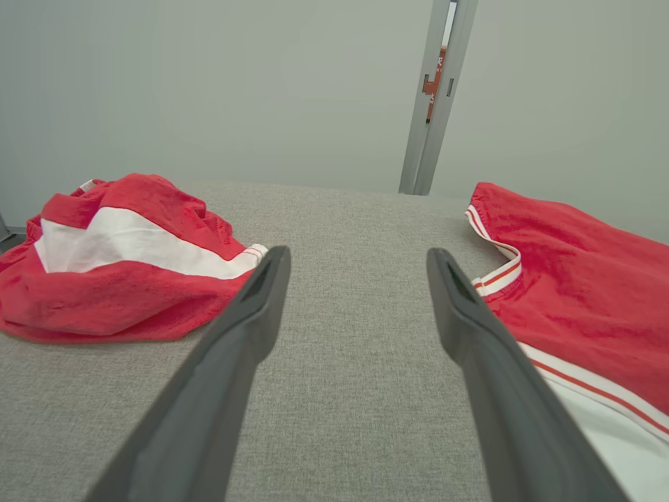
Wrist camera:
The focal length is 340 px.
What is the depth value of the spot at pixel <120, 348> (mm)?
Looks like 228 millimetres.
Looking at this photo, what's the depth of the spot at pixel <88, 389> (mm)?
Roughly 206 millimetres.
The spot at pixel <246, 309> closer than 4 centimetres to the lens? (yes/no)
no
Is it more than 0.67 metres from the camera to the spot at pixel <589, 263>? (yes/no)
no
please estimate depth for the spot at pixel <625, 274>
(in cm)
The spot at pixel <625, 274> sits about 26 centimetres away.
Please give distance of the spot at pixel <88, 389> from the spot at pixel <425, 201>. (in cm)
Best guess: 41 centimetres.
